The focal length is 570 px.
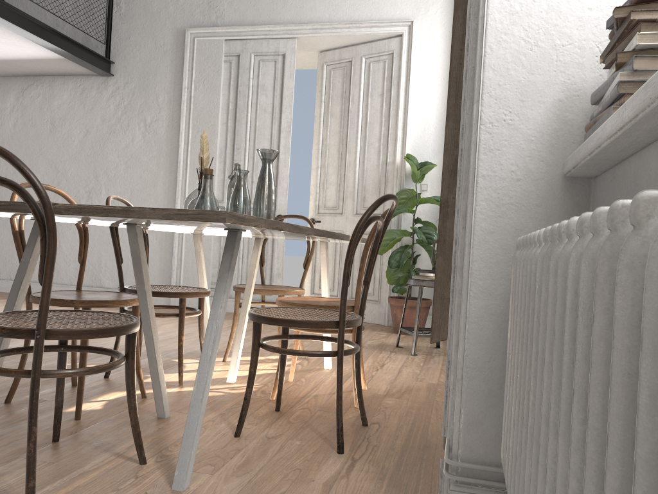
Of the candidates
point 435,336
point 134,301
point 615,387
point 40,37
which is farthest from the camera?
point 40,37

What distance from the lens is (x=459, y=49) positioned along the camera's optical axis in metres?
2.06

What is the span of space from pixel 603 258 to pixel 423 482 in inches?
58.8

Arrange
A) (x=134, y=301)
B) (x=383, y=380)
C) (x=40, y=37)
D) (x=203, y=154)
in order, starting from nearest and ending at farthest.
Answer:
(x=134, y=301)
(x=203, y=154)
(x=383, y=380)
(x=40, y=37)

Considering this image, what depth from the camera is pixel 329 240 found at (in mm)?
2964

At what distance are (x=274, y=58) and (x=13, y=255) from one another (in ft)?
12.1

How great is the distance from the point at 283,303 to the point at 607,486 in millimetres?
2290

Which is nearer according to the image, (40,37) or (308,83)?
(40,37)

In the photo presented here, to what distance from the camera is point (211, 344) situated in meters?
1.74

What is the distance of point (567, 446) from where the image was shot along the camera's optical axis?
56 centimetres

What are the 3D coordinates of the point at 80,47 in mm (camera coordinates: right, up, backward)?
(-2495, 2054, -5725)

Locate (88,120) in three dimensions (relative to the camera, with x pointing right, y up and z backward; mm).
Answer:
(-2655, 1447, -6288)

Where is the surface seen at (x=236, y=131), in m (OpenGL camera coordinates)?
(-0.96, 1.24, -5.90)

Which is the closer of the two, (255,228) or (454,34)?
(255,228)

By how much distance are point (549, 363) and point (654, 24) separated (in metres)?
0.74

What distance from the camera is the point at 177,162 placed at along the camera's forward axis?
6.03 meters

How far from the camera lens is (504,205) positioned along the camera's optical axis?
1407 millimetres

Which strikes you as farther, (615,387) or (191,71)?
(191,71)

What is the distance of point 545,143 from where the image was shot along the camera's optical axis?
139cm

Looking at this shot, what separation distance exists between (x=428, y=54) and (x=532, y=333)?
5020mm

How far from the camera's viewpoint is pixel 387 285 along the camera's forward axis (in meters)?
5.50

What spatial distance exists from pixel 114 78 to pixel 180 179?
139cm

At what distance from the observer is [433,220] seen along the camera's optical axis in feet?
17.7
